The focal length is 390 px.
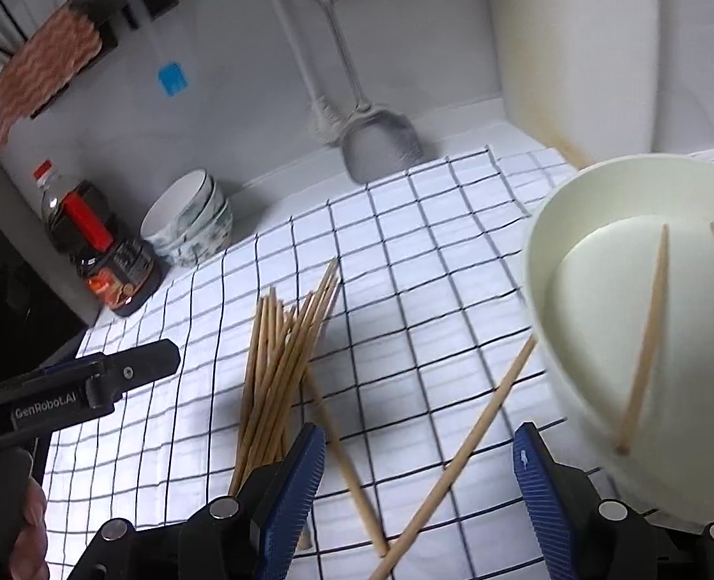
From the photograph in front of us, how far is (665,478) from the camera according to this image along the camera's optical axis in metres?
0.14

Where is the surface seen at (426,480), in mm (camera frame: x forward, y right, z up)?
(222, 41, -118)

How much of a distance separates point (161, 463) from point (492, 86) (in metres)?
0.61

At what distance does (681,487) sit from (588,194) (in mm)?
220

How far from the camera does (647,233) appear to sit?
0.844 ft

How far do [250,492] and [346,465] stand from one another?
18.2cm

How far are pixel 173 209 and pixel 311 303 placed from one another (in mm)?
259

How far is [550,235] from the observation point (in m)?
0.25

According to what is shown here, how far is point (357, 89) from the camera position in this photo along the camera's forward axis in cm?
42.8

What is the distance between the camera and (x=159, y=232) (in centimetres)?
43.1

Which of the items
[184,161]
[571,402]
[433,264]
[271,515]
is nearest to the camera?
[271,515]

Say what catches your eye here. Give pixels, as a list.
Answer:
- cream basin [551,315]

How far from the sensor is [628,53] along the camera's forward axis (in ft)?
0.74

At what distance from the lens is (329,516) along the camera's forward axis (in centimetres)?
22.7

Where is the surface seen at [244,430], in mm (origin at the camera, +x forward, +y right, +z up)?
(301, -96, -112)

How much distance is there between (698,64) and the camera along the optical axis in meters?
0.22

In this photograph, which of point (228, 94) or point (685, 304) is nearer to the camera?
point (685, 304)

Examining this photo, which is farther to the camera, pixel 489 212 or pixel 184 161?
pixel 184 161
